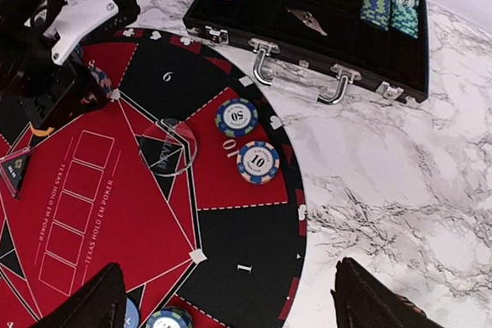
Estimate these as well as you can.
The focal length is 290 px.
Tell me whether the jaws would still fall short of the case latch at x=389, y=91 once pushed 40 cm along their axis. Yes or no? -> no
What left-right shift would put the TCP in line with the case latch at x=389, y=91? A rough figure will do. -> 7 in right, more or less.
